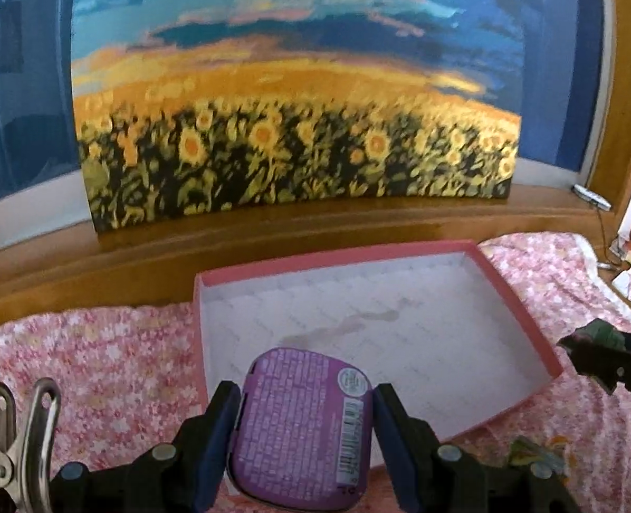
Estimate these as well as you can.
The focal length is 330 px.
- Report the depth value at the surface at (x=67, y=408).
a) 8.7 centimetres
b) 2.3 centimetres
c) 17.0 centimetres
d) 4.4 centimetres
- c
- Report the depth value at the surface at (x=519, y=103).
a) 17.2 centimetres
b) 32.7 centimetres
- b
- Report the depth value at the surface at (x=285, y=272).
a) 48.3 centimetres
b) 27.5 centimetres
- b
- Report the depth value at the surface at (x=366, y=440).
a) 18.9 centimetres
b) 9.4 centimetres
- b
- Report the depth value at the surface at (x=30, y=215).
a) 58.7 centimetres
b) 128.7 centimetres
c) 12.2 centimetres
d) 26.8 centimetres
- d
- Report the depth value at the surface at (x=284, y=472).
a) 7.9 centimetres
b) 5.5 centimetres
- a
